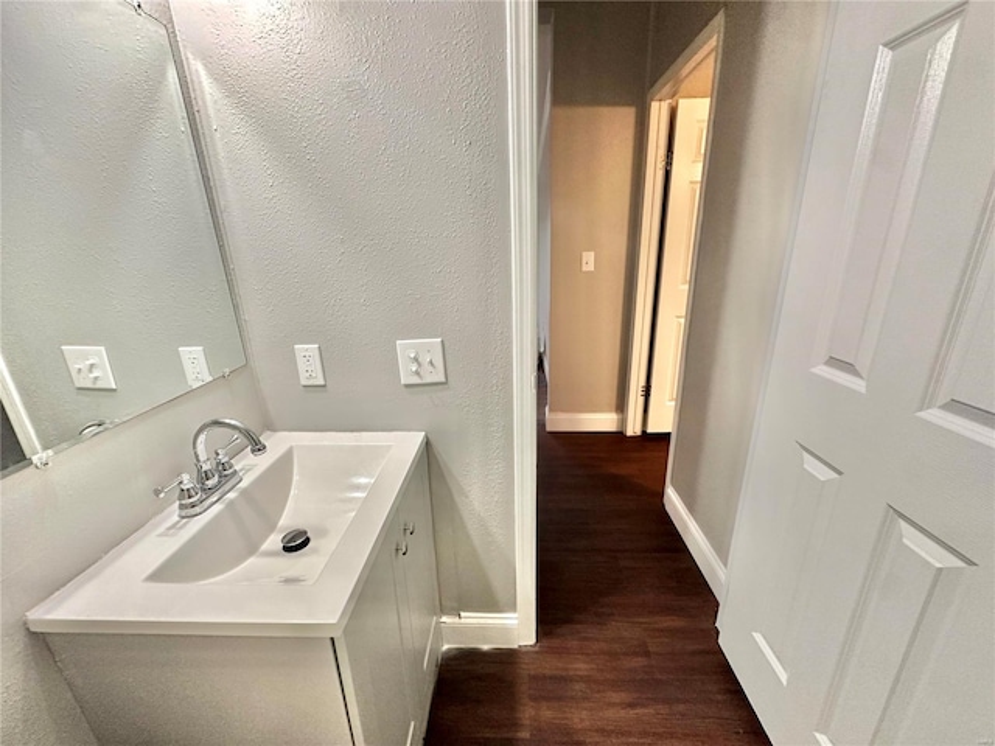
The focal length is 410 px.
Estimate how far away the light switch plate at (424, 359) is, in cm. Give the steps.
Edges: (398, 362), (445, 362)
Physical size ≈ 13.3 cm
Size in the image = 445 - 398 = 47 px
Depth = focal length × physical size / size in the image = 410 × 13.3 / 47 = 116.0 cm
